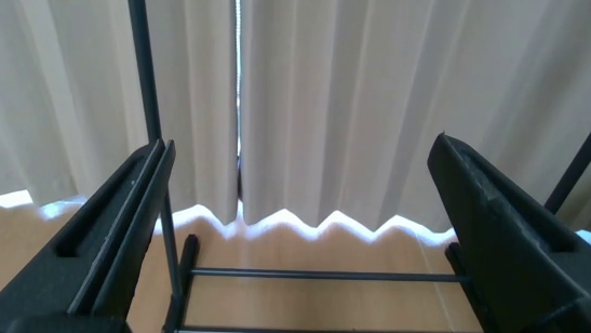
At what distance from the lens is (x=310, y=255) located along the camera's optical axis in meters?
1.00

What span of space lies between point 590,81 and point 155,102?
91.5 cm

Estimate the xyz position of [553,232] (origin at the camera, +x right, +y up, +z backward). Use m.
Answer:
(0.092, -0.024, -0.130)

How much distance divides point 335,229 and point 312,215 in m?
0.10

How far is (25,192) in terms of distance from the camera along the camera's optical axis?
1047 mm

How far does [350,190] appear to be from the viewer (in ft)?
3.36

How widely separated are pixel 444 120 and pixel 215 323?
29.36 inches

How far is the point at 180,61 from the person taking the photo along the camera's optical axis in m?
0.81

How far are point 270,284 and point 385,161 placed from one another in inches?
17.35

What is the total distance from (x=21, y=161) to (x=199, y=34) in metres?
0.67

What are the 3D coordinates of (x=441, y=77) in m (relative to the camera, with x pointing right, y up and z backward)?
(0.337, 0.208, -0.833)

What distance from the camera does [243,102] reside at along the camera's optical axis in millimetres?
833

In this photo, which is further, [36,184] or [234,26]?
[36,184]

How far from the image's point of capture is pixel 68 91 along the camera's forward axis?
844mm

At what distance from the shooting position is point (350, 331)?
841 mm

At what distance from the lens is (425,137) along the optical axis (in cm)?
91.9

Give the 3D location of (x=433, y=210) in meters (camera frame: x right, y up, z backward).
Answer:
(0.398, -0.126, -1.040)

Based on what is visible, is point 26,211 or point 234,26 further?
point 26,211

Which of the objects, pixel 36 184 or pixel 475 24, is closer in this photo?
pixel 475 24

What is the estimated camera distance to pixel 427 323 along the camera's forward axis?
87.0cm

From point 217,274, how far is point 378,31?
71.3 centimetres
